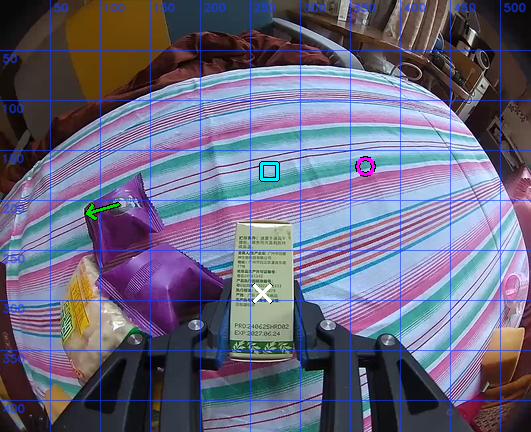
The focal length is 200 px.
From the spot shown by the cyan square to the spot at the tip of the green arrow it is 0.150 m.
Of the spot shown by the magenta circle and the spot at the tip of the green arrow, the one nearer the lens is the spot at the tip of the green arrow.
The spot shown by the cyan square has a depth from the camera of 0.158 m.
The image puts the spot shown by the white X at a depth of 0.094 m.
